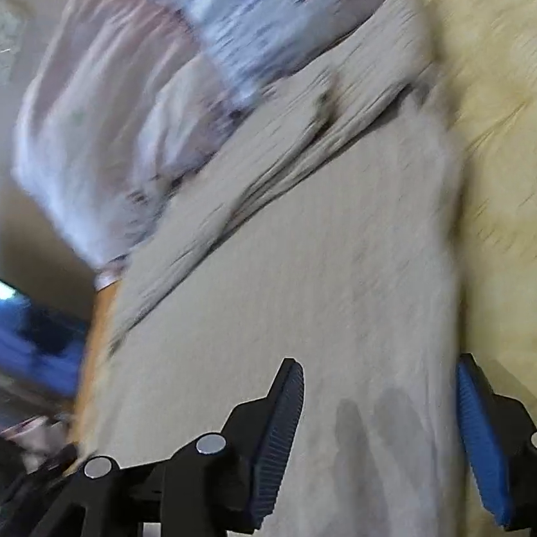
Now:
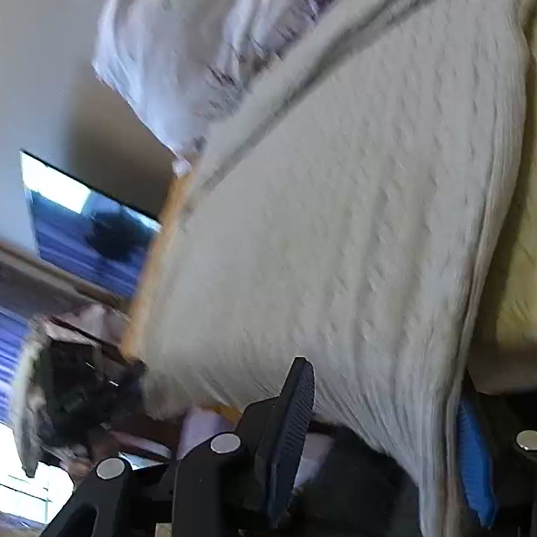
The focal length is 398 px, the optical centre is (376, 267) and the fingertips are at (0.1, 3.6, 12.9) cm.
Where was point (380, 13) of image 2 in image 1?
[290, 166]
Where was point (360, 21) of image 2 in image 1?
[269, 176]
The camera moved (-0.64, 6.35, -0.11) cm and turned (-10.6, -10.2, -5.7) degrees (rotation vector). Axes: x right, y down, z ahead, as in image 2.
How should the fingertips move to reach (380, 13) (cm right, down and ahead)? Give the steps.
Match in image 1: (290, 166)
Lens distortion: too large to triangulate
Depth by eye: about 24.1 cm
Right of the camera: about 0.3 cm
Down from the camera: about -18.0 cm
Offset = (right, down, depth) - fingertips = (0.3, -18.0, 24.1) - (0.1, 3.6, 12.9) = (0.2, -21.6, 11.2) cm
Would the fingertips close on that exact spot? no
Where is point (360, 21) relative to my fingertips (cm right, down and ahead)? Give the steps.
Match in image 1: (269, 176)
Lens distortion: too large to triangulate
Depth by eye: about 25.2 cm
Right of the camera: about -1.2 cm
Down from the camera: about -18.1 cm
Offset = (right, down, depth) - fingertips = (-1.2, -18.1, 25.2) - (0.1, 3.6, 12.9) = (-1.3, -21.7, 12.3) cm
Would the fingertips close on that exact spot? no
